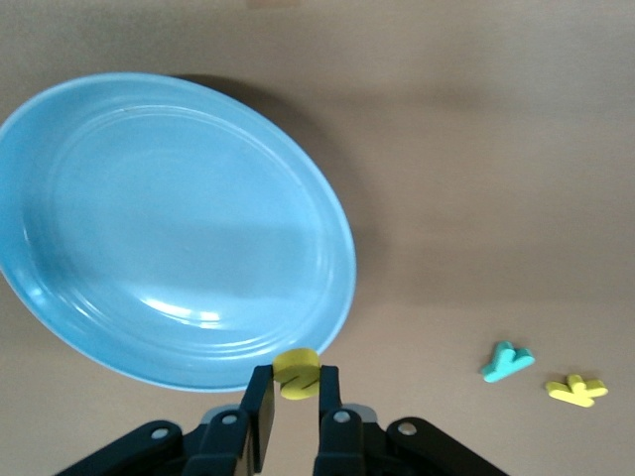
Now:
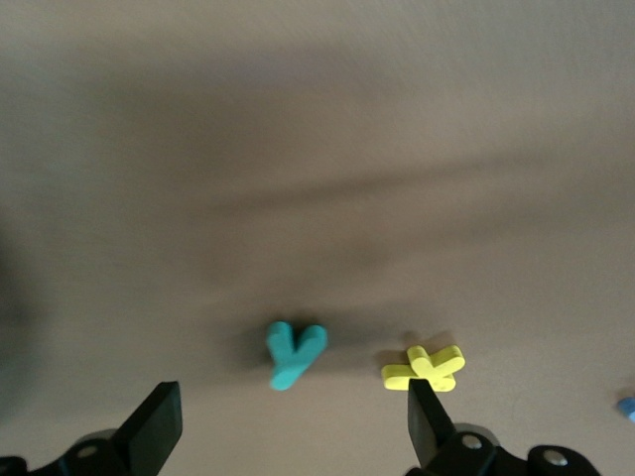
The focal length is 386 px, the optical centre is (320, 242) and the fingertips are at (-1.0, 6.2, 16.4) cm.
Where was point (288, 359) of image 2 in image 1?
[505, 365]
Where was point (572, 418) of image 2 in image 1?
out of view
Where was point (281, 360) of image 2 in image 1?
[500, 365]
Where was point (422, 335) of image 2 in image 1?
[582, 368]
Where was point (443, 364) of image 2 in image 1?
[592, 390]
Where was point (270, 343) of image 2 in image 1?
[500, 353]
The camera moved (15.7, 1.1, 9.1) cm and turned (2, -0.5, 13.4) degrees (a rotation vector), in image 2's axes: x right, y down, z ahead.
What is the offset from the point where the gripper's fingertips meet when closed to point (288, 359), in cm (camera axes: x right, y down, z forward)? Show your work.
Same point in image 1: (505, 365)
Lens distortion: small
With the camera's turn undone = (505, 365) rotated by (-2, 0.5, -13.4) degrees = (536, 333)
Disparity in x = 536 − 288 = 248 px
Pixels from centre = 536 − 320 = 216 px
Depth = (focal length × move right − pixels from centre × move ahead) / disparity = (386 × 15.7 − 216 × 9.1) / 248 = (6060.2 − 1965.6) / 248 = 4094.6 / 248 = 16.5 cm
Right of the camera = (x − centre x) × depth / focal length = (288 − 320) × 16.5 / 386 = -1.4 cm
Down from the camera = (y − centre y) × depth / focal length = (359 − 242) × 16.5 / 386 = 5.0 cm
Offset = (right, down, depth) − fingertips = (-1.4, 5.0, 16.5) − (-1.0, 6.2, 16.4) = (-0.4, -1.2, 0.1) cm
If I closed now, would that point be between the fingertips? maybe
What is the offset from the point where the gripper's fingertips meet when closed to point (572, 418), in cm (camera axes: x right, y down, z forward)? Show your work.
Same point in image 1: out of view, so can't triangulate
Estimated depth ≈ 20.5 cm
Right of the camera ≈ 13.6 cm
Down from the camera ≈ 9.5 cm
Offset = (right, down, depth) − fingertips = (13.6, 9.5, 20.5) − (-1.0, 6.2, 16.4) = (14.6, 3.3, 4.1) cm
If I closed now, would that point be between the fingertips? no
